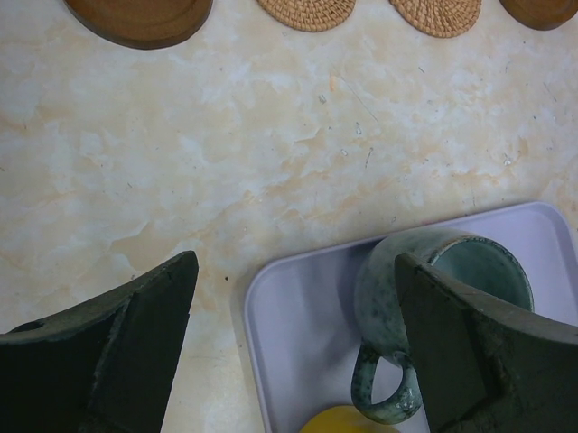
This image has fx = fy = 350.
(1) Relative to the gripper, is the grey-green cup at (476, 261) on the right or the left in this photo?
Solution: right
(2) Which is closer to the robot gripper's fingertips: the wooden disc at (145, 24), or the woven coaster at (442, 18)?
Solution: the wooden disc
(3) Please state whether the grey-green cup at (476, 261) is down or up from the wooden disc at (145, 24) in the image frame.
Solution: down
